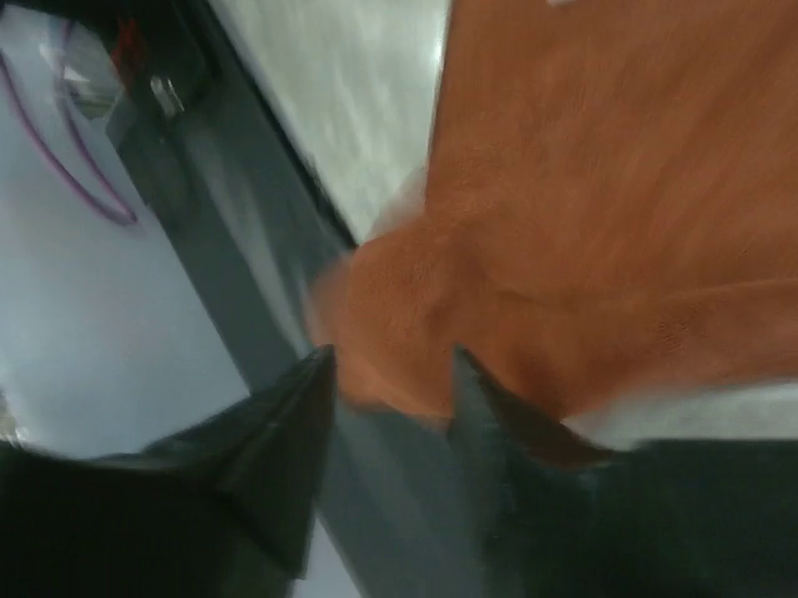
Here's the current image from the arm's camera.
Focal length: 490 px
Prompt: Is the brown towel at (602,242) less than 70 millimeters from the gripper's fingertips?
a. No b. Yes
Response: a

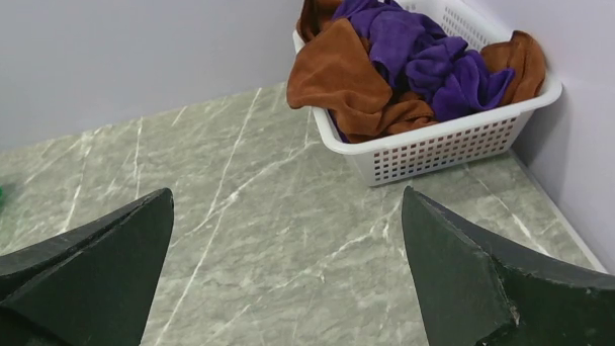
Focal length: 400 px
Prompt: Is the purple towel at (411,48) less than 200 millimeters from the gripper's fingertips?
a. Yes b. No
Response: b

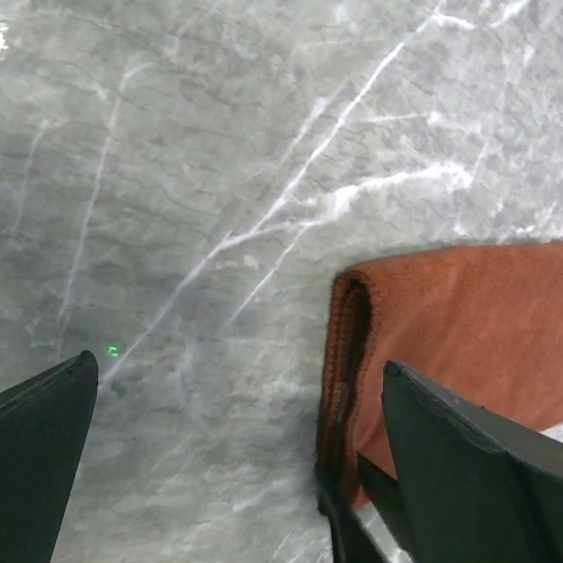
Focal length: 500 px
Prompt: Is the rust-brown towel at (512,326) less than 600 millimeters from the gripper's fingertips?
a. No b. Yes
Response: b

